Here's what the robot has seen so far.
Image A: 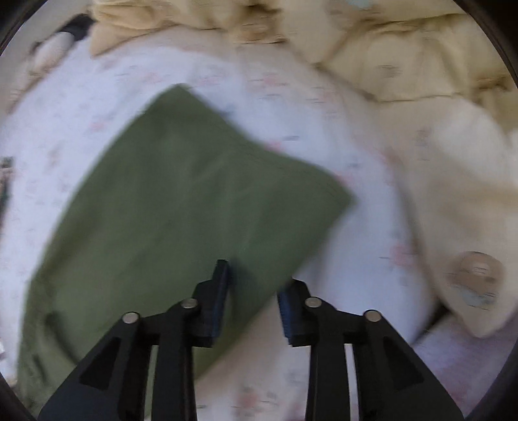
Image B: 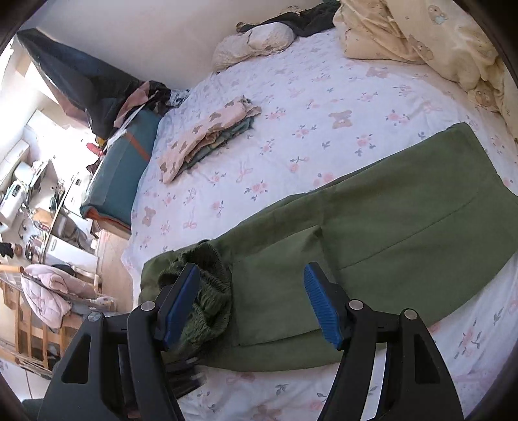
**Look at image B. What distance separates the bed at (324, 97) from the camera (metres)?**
0.400

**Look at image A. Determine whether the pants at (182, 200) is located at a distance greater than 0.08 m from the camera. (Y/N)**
Y.

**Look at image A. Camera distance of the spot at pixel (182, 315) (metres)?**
0.069

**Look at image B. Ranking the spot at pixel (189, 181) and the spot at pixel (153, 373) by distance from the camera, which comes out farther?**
spot at pixel (189, 181)

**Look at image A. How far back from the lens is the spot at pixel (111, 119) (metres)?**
0.200

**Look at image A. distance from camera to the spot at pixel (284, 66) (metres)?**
0.206

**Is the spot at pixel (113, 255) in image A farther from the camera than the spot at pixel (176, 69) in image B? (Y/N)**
N.

